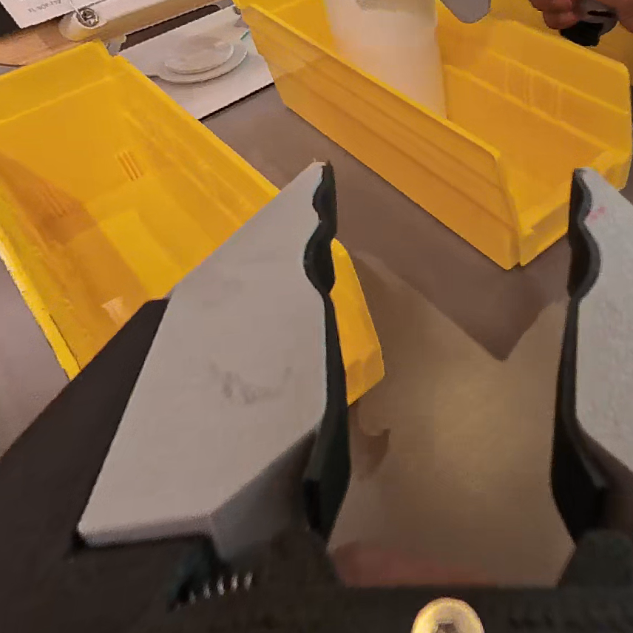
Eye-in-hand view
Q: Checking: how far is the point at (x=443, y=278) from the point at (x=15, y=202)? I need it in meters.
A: about 0.277 meters
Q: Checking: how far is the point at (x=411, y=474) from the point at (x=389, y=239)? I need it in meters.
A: about 0.156 meters
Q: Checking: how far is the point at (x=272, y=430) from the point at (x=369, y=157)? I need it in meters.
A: about 0.361 meters
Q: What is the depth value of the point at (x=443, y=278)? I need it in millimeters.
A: about 360 millimeters
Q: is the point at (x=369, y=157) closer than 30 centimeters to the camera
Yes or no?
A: no
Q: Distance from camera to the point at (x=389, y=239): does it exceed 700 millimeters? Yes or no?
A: no
